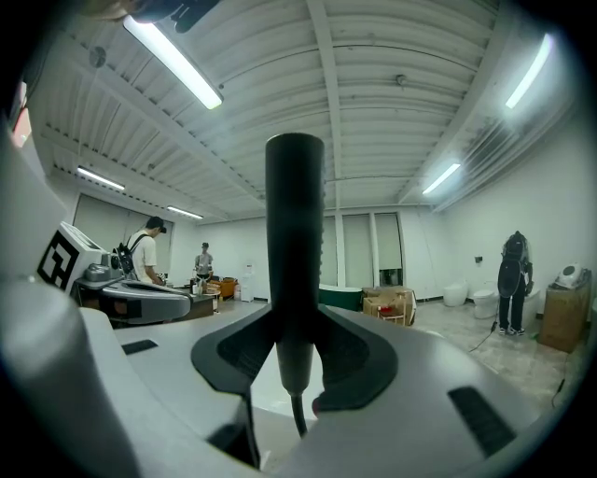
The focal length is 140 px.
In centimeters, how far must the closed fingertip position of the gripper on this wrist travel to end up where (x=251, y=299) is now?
461.8

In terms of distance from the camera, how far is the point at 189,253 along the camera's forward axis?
4.880 meters

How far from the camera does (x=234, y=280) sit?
14.192ft

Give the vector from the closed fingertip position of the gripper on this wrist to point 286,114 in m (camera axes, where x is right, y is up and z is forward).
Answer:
(-0.142, 1.542, 1.300)

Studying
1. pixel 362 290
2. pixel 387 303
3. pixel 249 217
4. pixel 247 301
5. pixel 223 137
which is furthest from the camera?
pixel 249 217

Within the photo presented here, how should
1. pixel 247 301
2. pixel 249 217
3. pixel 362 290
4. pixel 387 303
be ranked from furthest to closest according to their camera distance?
pixel 249 217
pixel 247 301
pixel 362 290
pixel 387 303

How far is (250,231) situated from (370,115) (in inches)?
173.40

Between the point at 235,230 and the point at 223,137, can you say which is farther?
the point at 235,230

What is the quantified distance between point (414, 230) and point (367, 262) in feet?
5.446

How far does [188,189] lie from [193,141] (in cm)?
192.2

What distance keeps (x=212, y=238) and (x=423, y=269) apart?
7.194 m

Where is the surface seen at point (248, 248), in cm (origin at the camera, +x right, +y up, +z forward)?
(-168.6, -42.8, 454.5)

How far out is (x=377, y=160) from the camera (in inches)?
84.70

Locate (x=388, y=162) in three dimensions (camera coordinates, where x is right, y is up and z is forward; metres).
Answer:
(1.658, 1.356, 2.185)

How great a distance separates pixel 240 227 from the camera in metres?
4.793

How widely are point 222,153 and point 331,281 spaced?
391.1cm

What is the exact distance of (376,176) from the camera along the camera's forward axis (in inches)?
92.33

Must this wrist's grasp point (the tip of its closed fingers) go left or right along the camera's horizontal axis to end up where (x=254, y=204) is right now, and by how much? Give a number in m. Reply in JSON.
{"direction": "left", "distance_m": 1.376}

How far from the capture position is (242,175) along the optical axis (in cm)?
266.4

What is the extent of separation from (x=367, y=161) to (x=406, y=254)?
108.24 inches

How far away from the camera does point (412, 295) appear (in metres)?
1.952

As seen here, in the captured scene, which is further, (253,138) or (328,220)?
(328,220)

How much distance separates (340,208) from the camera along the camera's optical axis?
394.5cm

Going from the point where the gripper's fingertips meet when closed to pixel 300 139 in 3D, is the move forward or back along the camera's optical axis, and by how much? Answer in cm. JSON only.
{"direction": "back", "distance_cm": 4.3}

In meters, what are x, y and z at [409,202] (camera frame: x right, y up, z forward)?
(3.076, 0.941, 3.265)

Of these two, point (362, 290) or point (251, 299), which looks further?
point (251, 299)

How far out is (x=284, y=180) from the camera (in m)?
0.068
